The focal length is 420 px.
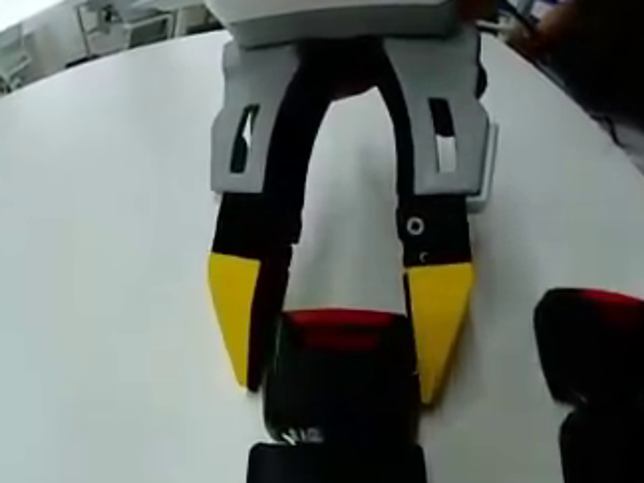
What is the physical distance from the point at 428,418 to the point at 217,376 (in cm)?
8.3

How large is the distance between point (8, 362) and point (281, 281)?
15.0cm

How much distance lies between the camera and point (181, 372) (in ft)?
0.515

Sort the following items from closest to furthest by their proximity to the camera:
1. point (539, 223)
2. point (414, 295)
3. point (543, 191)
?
1. point (414, 295)
2. point (539, 223)
3. point (543, 191)

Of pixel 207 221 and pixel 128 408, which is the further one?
pixel 207 221

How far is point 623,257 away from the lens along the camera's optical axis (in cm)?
20.2

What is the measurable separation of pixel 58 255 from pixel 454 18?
237mm

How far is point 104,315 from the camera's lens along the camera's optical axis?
0.182 m

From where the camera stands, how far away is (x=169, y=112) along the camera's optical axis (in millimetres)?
363

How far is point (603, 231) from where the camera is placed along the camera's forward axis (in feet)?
0.714

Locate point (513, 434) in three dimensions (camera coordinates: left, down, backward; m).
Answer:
(-0.071, 0.067, -0.130)

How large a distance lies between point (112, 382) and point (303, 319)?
90 mm

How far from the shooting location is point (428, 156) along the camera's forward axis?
132 mm

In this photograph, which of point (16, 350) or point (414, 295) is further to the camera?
point (16, 350)

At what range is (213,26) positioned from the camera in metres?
2.111

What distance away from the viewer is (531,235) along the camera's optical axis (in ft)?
0.696

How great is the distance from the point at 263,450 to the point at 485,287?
0.127m

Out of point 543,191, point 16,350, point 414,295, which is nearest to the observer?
point 414,295

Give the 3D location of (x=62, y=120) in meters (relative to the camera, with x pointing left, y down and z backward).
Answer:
(0.294, -0.160, -0.411)

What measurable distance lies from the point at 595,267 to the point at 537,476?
0.127 meters

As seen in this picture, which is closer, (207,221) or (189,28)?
(207,221)

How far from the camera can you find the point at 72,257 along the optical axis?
0.219m

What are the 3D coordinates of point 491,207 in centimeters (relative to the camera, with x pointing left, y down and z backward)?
(-9.7, -2.3, -23.0)
